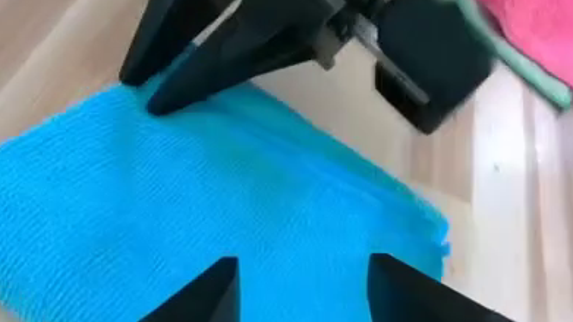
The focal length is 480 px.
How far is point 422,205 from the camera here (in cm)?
22.4

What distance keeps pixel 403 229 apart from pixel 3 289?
159mm

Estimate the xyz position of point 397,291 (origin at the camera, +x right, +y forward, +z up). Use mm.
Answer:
(20, 87, -24)

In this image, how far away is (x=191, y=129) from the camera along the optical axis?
0.199 metres

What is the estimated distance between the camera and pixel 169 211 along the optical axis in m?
0.176

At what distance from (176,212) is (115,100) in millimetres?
54

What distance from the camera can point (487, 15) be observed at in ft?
1.077

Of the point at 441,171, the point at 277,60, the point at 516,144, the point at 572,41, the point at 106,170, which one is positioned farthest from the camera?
the point at 572,41

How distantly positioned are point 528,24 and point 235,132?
0.234 metres

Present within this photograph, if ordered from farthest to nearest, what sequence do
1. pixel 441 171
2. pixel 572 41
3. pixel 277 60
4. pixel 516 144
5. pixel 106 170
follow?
pixel 572 41 > pixel 516 144 > pixel 441 171 > pixel 277 60 > pixel 106 170

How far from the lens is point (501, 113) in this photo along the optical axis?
30.1cm

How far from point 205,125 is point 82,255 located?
76 mm

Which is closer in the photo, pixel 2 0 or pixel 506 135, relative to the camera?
pixel 2 0

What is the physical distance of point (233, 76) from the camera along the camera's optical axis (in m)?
0.195

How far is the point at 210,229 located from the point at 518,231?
0.540ft

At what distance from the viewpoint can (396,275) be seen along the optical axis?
0.091 m

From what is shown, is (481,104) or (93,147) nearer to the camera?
(93,147)

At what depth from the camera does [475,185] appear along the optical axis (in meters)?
0.258

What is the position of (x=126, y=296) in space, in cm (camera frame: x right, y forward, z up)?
(-5.4, 15.3, -4.5)

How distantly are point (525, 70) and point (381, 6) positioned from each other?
212 millimetres

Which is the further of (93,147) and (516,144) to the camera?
(516,144)

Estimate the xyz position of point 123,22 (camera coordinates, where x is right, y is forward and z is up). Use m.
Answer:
(-0.080, 0.234, 0.068)

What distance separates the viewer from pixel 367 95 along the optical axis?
0.873ft
